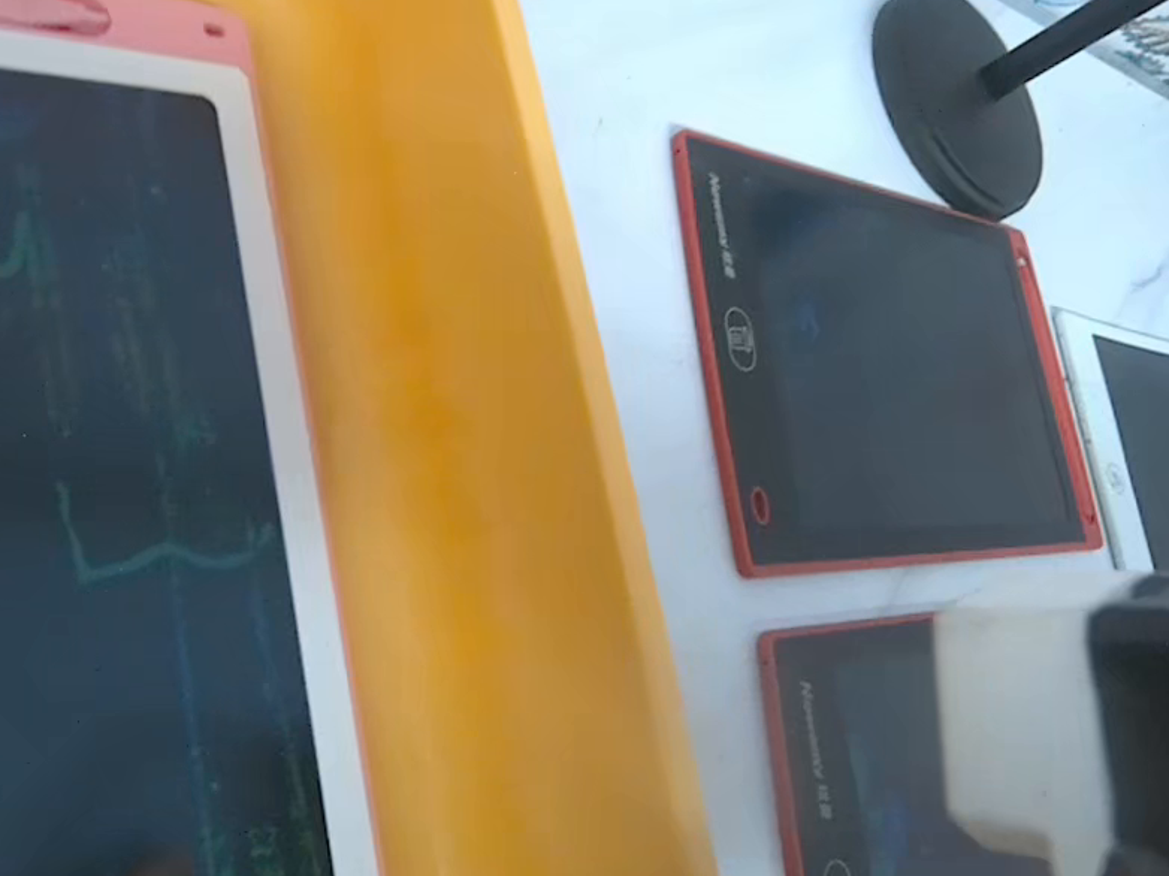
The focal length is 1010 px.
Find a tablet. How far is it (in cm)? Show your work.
Position in the image: (864, 301)
Opposite edges: (859, 183), (918, 561)
Span in pixels = √((918 − 859)² + (561 − 183)²) = 383 px
Real span ≈ 13.9 cm
Depth = focal length × real span / span in pixels = 1010 × 13.9 / 383 = 36.7 cm
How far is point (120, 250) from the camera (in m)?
0.21
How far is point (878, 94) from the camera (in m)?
0.44
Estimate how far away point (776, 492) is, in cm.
31.8
